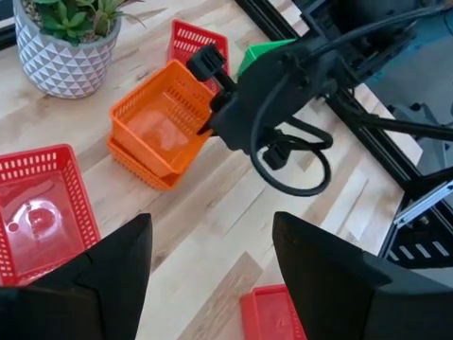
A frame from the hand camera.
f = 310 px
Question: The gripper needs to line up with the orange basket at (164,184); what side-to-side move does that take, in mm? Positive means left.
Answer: 41

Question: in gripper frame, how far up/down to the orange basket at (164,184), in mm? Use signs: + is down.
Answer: 112

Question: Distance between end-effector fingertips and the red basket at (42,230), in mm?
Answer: 357

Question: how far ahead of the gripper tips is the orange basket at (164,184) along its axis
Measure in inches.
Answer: 12.6

